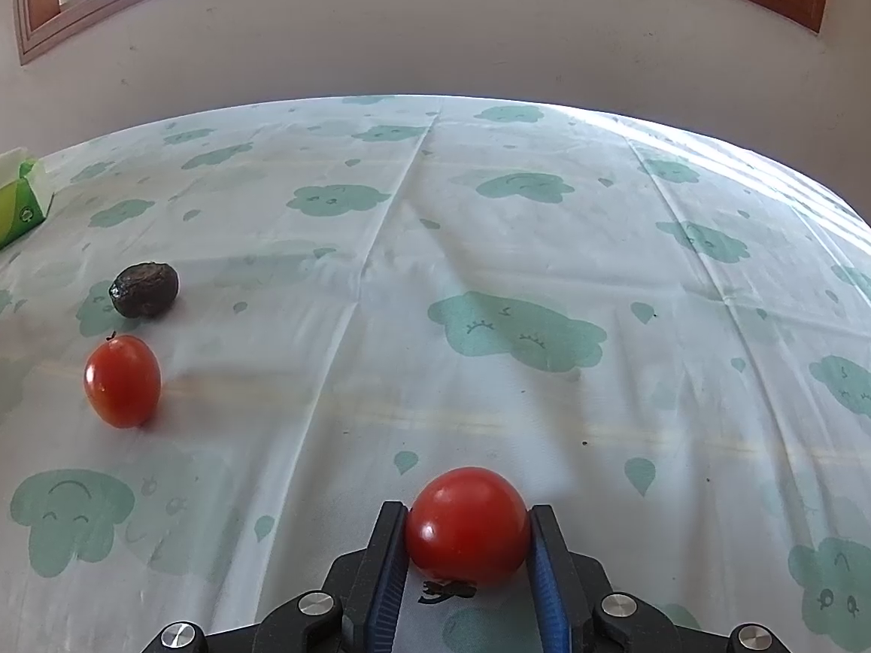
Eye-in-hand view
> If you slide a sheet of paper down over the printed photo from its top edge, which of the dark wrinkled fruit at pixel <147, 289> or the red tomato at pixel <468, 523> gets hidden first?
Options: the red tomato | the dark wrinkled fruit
the dark wrinkled fruit
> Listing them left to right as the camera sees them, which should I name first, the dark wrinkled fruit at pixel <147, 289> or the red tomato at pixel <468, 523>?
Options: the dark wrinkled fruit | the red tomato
the dark wrinkled fruit
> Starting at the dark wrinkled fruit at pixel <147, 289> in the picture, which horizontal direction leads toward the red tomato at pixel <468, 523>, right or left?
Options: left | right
right
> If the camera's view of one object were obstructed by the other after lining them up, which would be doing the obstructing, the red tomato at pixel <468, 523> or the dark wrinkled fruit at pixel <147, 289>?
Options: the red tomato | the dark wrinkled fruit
the red tomato
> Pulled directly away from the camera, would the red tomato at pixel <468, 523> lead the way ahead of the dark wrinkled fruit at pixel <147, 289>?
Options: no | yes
no
